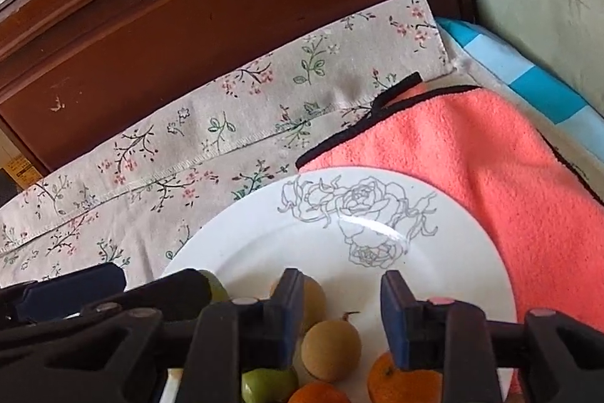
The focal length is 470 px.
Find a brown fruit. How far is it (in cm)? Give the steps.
Location: (331, 347)
Edge pixels: (301, 360), (361, 341)
Apparent span = √((361 - 301)² + (360 - 341)²) = 63 px
Actual span ≈ 2.8 cm
Distance = focal length × actual span / apparent span = 470 × 2.8 / 63 = 20.9 cm
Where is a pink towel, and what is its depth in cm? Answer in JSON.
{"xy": [571, 257], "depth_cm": 18.7}
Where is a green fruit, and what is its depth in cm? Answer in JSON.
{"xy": [265, 387], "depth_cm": 18.2}
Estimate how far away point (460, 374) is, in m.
0.068
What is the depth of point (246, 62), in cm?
38.1
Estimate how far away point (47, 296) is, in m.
0.173
